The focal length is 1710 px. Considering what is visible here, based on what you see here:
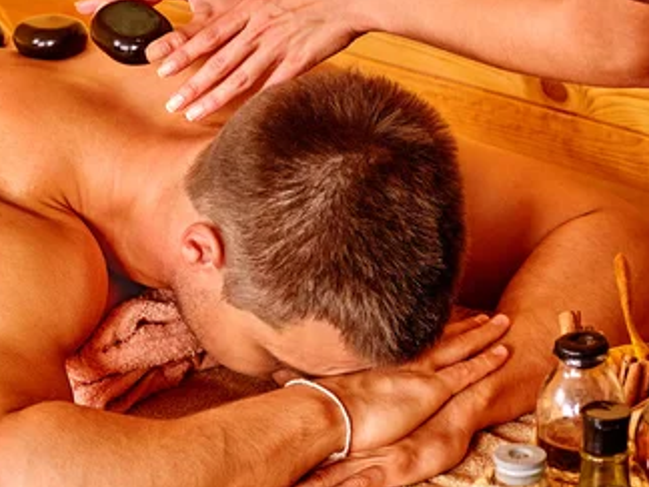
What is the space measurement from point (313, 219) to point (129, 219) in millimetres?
362

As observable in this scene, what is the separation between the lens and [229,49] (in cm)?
199

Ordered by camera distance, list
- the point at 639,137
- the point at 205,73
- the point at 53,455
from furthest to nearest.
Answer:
the point at 639,137, the point at 205,73, the point at 53,455

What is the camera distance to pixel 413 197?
70.1 inches

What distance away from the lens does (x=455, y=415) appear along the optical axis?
6.42 ft

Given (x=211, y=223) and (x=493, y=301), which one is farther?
(x=493, y=301)

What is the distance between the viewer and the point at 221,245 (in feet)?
6.10

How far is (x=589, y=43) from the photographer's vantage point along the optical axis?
1663 mm

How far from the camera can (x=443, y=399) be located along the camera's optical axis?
1942mm

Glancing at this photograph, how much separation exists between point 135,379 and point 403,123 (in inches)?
19.2

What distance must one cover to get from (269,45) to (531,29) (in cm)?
37

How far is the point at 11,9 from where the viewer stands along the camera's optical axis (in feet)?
11.5

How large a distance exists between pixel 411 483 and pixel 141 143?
0.53m

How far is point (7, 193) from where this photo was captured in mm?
2036

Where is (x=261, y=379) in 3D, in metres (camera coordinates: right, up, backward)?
(-0.08, -0.17, -2.14)

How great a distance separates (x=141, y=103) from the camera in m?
2.17

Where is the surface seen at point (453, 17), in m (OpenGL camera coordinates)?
(0.14, 0.24, -1.86)

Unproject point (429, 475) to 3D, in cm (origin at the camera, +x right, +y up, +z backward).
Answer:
(12, -26, -194)

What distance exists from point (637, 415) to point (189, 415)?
1.83 ft

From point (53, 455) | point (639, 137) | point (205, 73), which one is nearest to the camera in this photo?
point (53, 455)

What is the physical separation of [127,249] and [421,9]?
476 millimetres
